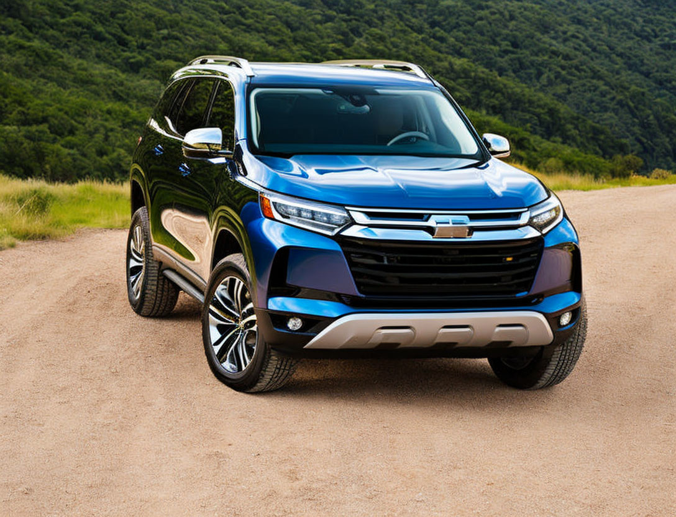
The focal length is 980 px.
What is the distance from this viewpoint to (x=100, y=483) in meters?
4.26

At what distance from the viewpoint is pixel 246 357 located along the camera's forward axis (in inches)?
219

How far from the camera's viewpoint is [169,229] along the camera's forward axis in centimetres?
696

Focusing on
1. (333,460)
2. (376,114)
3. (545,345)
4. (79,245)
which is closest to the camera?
(333,460)

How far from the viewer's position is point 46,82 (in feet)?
162

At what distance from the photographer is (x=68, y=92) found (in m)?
48.7

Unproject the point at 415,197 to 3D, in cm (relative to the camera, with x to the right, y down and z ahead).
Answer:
(41, -32, 514)

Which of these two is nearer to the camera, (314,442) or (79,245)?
(314,442)

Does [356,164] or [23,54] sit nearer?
[356,164]

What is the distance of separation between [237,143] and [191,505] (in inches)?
102

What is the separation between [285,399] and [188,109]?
2.54 metres

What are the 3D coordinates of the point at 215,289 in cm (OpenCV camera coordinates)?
(-72, 18, 575)

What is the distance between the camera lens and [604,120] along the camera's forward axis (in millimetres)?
76625

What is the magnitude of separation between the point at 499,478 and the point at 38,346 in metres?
3.62

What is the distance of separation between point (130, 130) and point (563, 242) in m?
40.0

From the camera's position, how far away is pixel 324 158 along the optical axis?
5.79 meters

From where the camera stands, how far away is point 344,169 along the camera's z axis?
219 inches

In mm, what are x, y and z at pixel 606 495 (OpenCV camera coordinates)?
(1178, 1041, 4293)

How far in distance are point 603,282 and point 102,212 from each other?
28.7 feet

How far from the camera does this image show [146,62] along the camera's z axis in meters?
59.7

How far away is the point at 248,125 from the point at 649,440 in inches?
117

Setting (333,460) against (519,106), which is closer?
(333,460)

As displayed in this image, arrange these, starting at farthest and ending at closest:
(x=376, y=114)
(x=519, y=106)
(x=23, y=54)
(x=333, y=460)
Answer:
(x=519, y=106) > (x=23, y=54) > (x=376, y=114) > (x=333, y=460)
